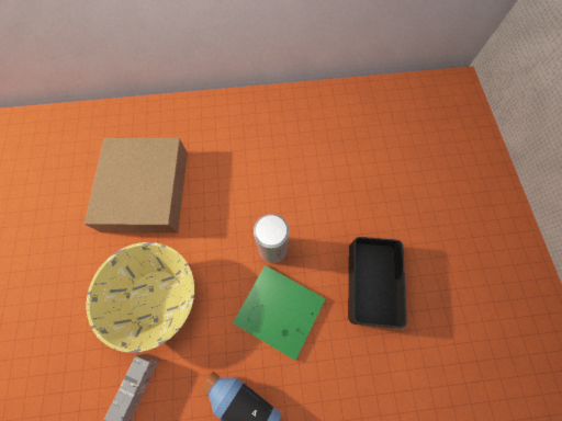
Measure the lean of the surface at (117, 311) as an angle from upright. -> about 29 degrees
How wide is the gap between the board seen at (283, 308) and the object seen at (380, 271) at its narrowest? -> about 0.041 metres
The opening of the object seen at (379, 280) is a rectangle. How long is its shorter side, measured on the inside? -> about 0.081 metres
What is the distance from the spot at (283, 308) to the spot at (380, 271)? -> about 0.188 metres
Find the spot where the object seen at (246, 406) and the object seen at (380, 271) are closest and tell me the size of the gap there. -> about 0.177 metres
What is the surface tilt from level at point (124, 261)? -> about 62 degrees
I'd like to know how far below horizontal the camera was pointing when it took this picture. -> about 70 degrees
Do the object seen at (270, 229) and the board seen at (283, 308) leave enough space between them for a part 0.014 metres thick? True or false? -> false
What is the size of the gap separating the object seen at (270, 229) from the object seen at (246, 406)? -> about 0.191 metres
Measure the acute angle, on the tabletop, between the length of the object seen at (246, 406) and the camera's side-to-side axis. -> about 35 degrees
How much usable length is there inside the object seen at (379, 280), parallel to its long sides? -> about 0.141 metres
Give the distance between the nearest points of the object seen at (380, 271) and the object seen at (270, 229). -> about 0.115 metres
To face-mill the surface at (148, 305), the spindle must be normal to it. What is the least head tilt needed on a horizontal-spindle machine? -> about 90 degrees
